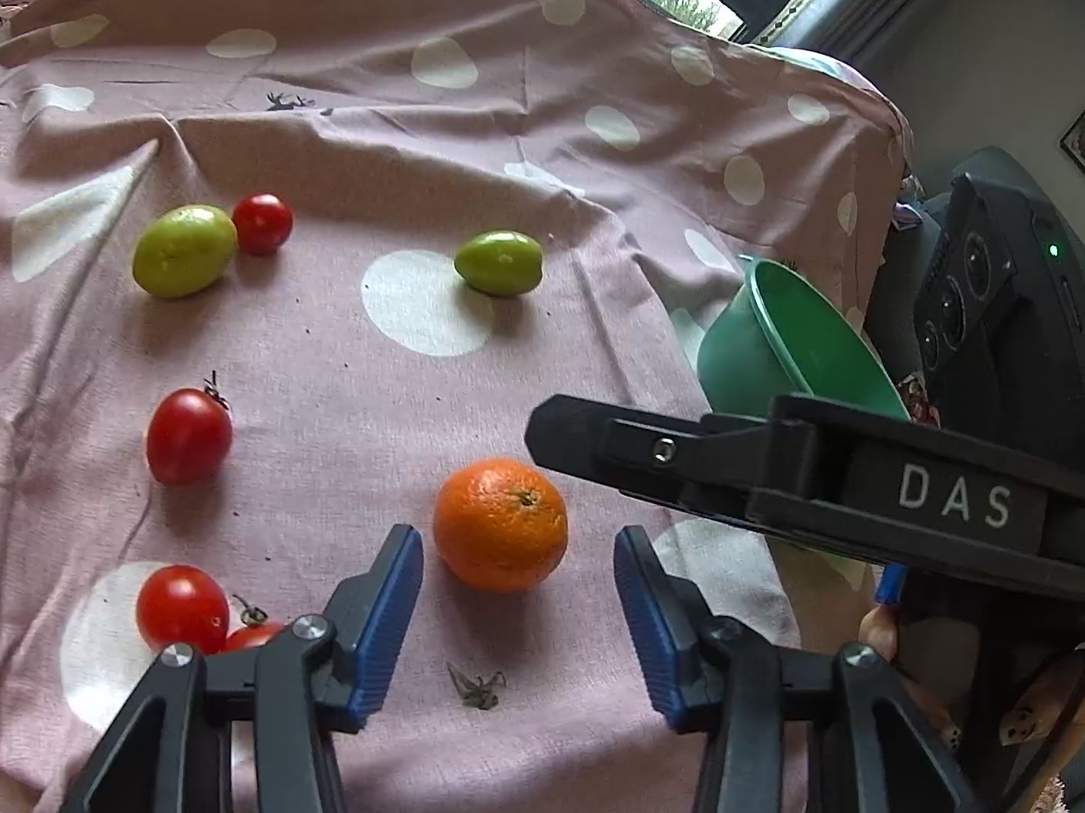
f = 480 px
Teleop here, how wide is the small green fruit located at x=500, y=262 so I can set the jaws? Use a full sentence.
The small green fruit located at x=500, y=262 measures 1.7 in across.
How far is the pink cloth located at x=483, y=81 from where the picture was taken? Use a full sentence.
The range from the camera to the pink cloth located at x=483, y=81 is 14.3 in.
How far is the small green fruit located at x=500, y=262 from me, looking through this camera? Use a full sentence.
The camera is separated from the small green fruit located at x=500, y=262 by 8.8 in.
